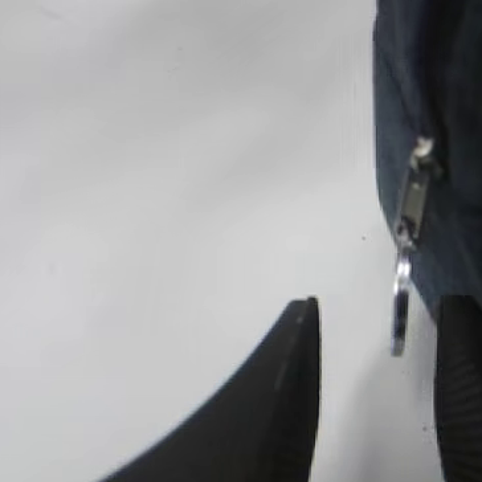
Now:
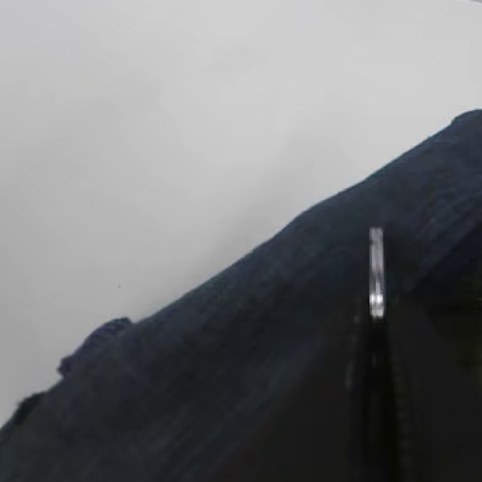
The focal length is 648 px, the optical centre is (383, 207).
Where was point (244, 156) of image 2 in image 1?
out of view
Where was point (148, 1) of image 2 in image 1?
out of view
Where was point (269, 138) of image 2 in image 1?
out of view
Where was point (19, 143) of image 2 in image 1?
out of view
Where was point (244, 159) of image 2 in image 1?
out of view
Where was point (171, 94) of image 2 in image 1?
out of view
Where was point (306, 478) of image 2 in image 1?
on the gripper
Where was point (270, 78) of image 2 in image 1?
out of view
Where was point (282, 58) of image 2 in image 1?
out of view
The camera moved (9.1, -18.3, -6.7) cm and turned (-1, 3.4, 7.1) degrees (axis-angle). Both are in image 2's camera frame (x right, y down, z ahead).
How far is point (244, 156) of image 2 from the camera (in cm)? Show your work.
Same point in image 1: out of view, so can't triangulate
Depth by eye ≈ 46.1 cm
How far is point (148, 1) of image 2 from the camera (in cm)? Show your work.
Same point in image 1: out of view, so can't triangulate
Depth by eye ≈ 59.2 cm
